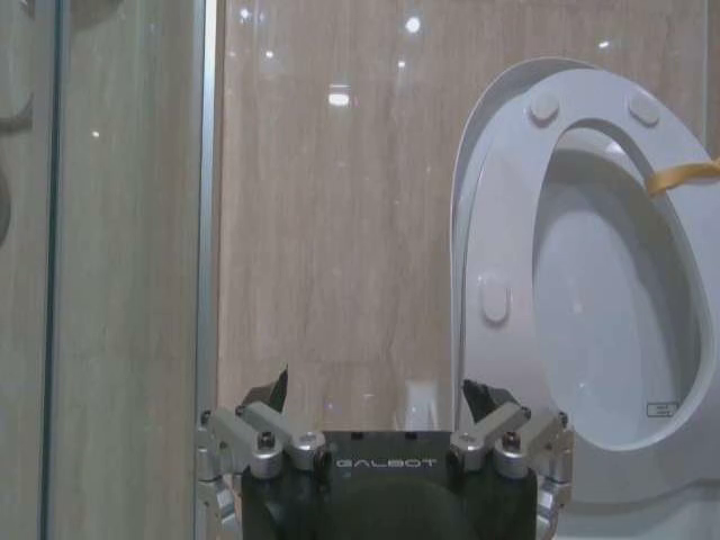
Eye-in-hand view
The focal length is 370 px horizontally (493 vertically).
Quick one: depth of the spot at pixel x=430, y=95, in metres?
roughly 0.796 metres
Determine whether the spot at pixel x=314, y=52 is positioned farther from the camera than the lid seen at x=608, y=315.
yes
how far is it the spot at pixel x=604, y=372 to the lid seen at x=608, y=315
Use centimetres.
roughly 6.0 centimetres
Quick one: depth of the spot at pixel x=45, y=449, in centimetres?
roughly 35.3 centimetres
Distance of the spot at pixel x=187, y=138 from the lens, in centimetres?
roughly 72.3 centimetres
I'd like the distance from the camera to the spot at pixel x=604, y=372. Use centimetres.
roughly 48.9 centimetres
